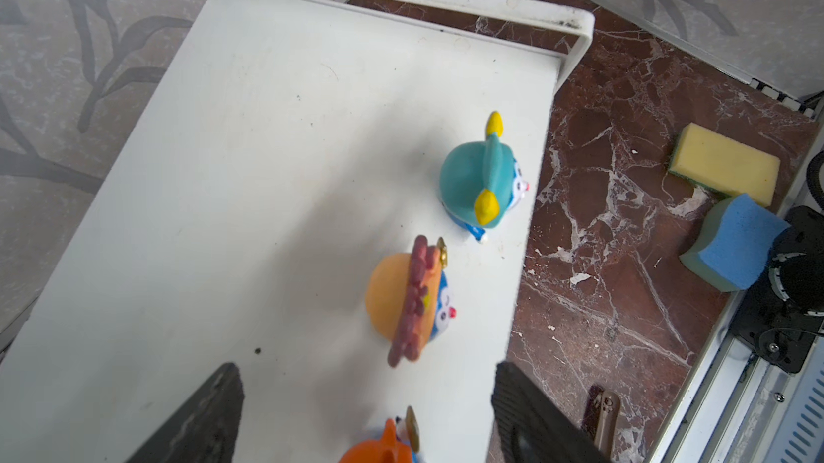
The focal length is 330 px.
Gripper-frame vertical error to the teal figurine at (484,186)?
4.3 cm up
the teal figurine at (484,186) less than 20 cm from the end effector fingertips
yes
